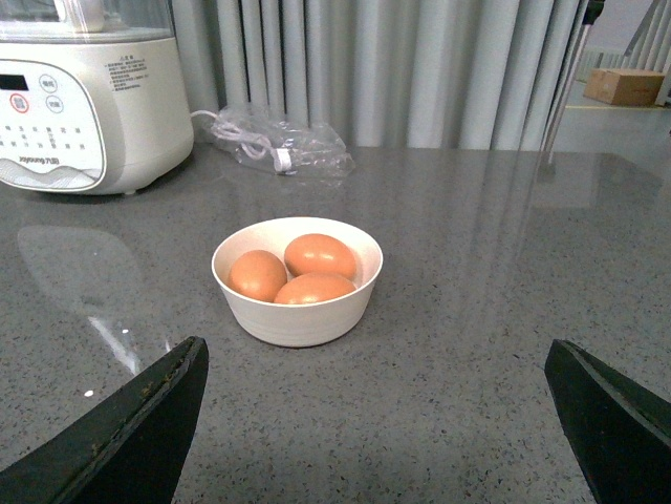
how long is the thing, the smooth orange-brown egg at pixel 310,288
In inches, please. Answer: 1.9 inches
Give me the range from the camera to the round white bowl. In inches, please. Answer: 10.2 inches
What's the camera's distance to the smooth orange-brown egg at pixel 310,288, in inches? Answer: 10.5 inches
